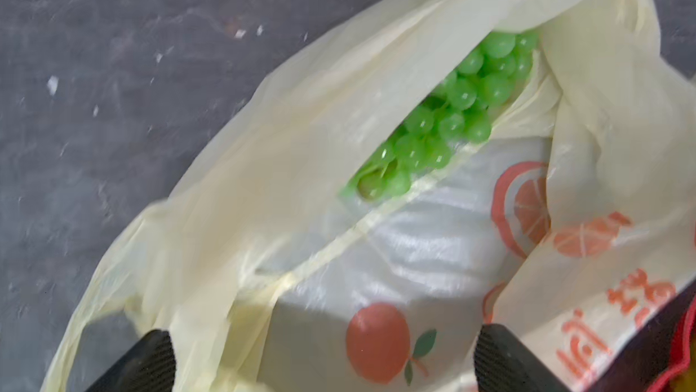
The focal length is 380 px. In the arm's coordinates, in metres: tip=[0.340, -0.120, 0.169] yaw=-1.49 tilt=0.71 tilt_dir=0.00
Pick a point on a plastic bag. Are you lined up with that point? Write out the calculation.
Plastic bag: pixel (291, 260)
Where the gripper would land if lowered vertically: (305, 284)
Offset right in the picture ≈ -0.010 m
Offset up in the picture ≈ 0.015 m
Picture right, in the arm's axes = (cos(yaw), sin(yaw)) = (cos(-1.49), sin(-1.49)) = (0.081, -0.997)
Picture up, in the arm's axes = (-sin(yaw), cos(yaw)) = (0.997, 0.081)
Move = offset right · picture right + offset up · picture up = -0.010 · (0.081, -0.997) + 0.015 · (0.997, 0.081) = (0.014, 0.011) m
Target = tip + move = (0.340, -0.120) + (0.014, 0.011) = (0.354, -0.109) m
Distance to move = √(0.014² + 0.011²) = 0.018 m
Lined up (within 0.02 m)? 0.018 < 0.02, so yes
